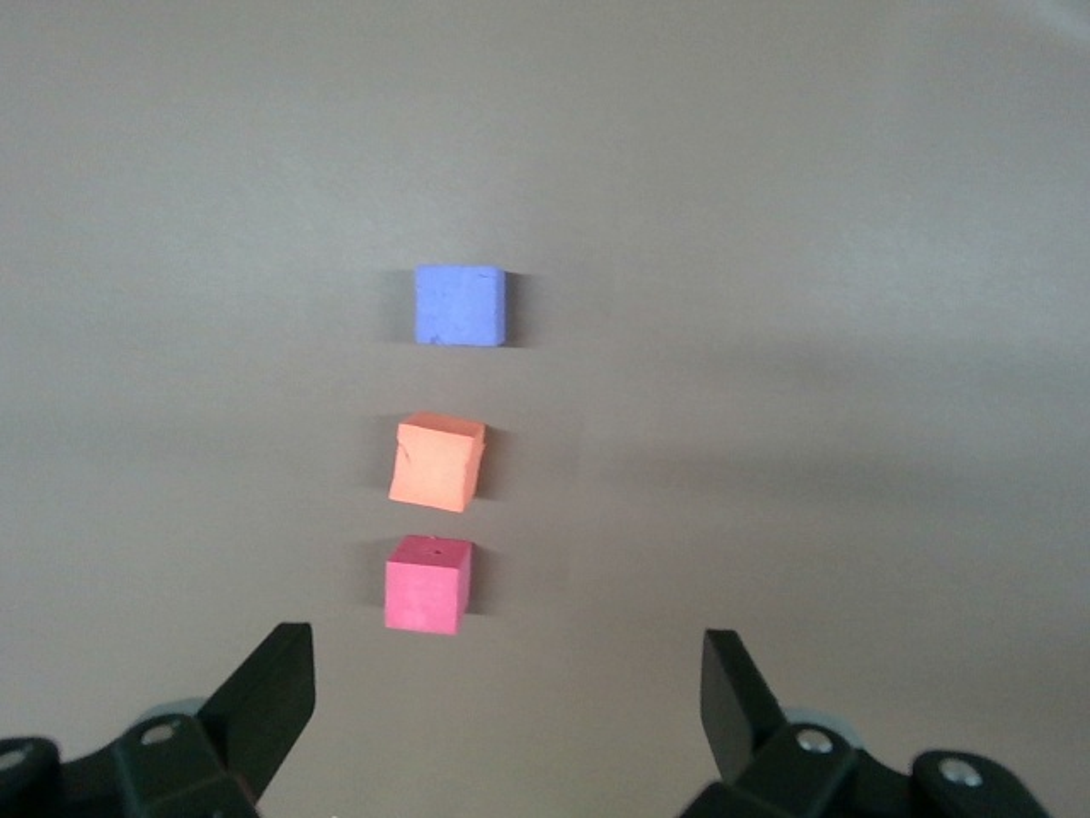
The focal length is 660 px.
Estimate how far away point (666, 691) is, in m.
0.606
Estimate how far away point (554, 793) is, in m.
0.631
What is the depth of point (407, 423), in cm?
52.0
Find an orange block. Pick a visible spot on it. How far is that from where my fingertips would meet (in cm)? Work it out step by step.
Where the fingertips would meet: pixel (508, 666), depth ≈ 16.4 cm
Orange block: pixel (440, 447), depth ≈ 51.7 cm
Forward = object depth − fingertip depth = 51.7 − 16.4 = 35.3 cm
Right of the fingertips ≈ -7.6 cm
Down from the fingertips ≈ -3.8 cm
Distance = √(forward² + right² + down²) = √(35.3² + (-7.6)² + (-3.8)²) = 36.3 cm
